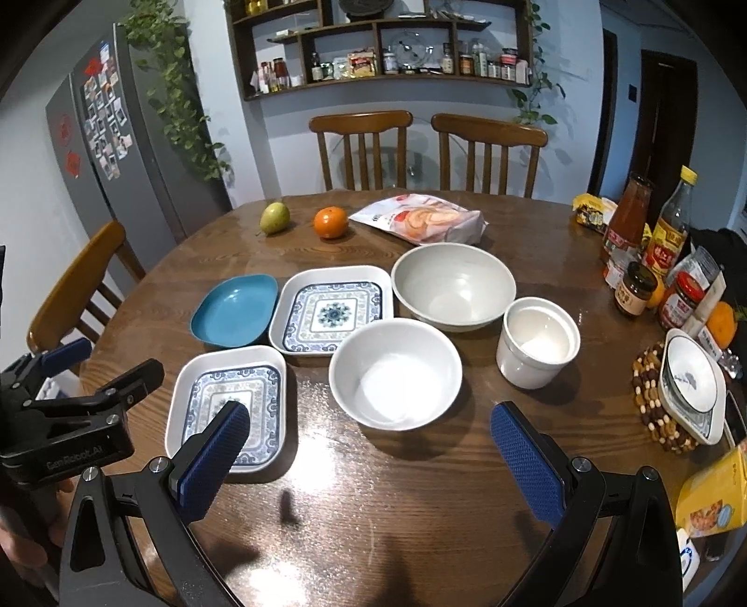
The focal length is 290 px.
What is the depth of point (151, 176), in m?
0.823
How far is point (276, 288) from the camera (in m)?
0.362
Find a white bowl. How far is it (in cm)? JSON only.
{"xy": [395, 374], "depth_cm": 28.7}
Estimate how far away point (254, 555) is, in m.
0.171
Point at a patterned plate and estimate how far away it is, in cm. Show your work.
Position in the image: (327, 310)
Edges: (288, 318), (382, 316)
Apparent size = √((382 - 288)² + (318 - 316)²) = 94 px
Actual size ≈ 11.9 cm
Depth = focal length × actual size / apparent size = 290 × 11.9 / 94 = 36.7 cm
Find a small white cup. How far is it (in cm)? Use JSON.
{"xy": [540, 338], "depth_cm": 27.1}
